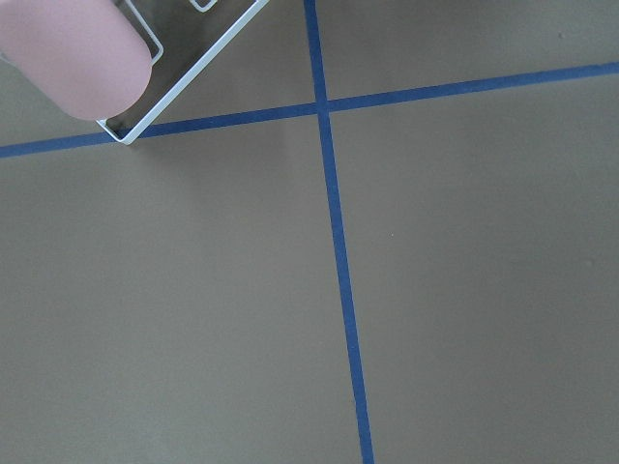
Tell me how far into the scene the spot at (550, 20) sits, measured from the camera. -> approx. 37.5 cm
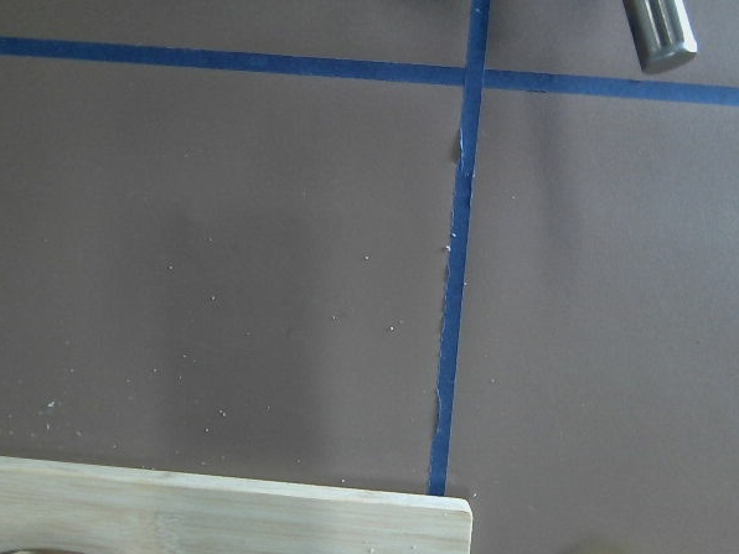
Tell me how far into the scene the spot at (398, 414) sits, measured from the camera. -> approx. 33.4 cm
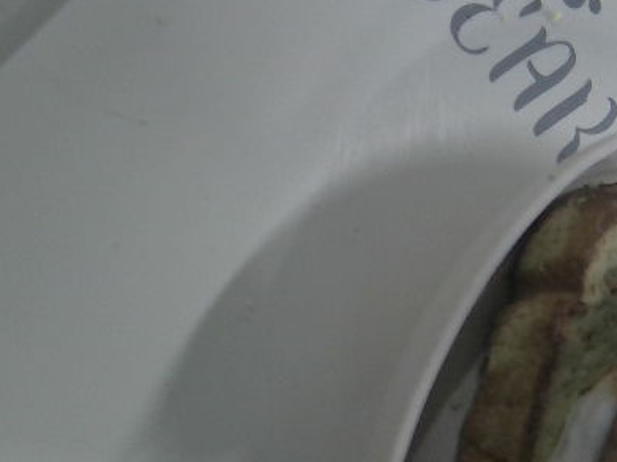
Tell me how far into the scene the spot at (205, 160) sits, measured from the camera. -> approx. 16.4 cm
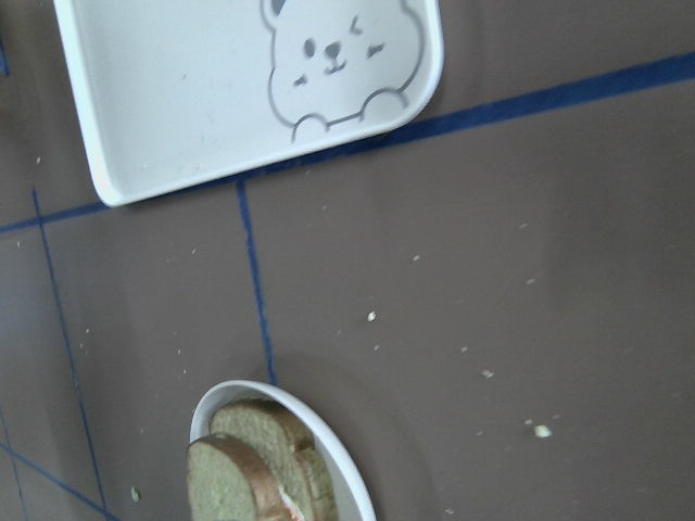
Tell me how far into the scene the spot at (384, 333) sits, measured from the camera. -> approx. 31.1 cm
